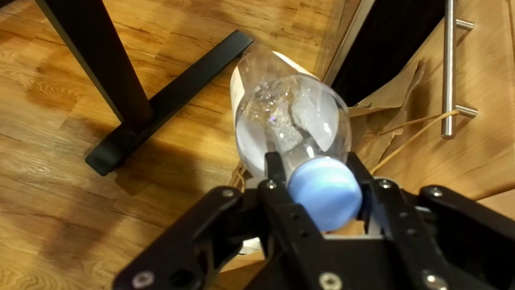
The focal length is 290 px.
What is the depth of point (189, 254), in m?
0.09
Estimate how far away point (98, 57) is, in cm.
55.8
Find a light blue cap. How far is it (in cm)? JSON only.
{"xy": [325, 195], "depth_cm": 13.4}
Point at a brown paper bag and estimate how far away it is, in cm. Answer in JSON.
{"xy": [388, 99], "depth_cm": 42.6}
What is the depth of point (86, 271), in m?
0.77
